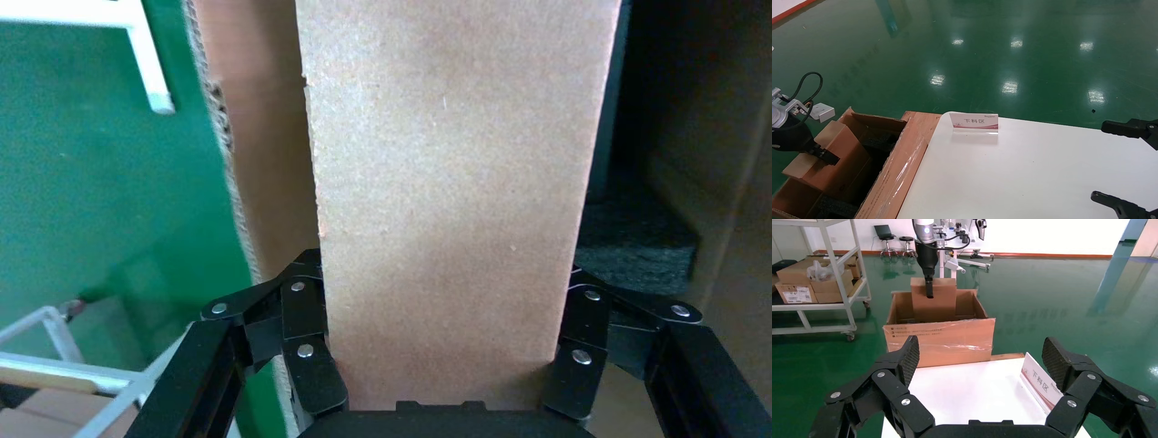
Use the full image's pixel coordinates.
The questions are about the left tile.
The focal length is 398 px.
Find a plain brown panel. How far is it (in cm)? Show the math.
Position in the image: (445, 201)
Edges: (318, 203), (583, 203)
Size in pixels = 583 - 318 = 265 px
Actual size: about 5.6 cm
Distance = focal length * actual size / size in pixels = 398 * 5.6 / 265 = 8.4 cm
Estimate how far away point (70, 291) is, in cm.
131.1
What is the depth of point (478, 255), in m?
0.088
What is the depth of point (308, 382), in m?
0.086
